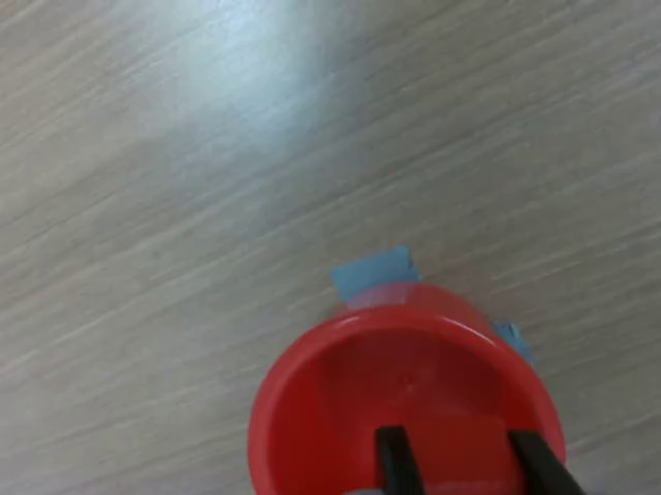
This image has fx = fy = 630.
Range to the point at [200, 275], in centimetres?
27.0 cm
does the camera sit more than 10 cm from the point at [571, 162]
yep
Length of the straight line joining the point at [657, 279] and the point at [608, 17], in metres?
0.099 m
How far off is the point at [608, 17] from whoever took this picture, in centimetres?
22.9 cm
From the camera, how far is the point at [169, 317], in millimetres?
276 mm
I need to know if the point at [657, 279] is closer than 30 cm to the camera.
yep
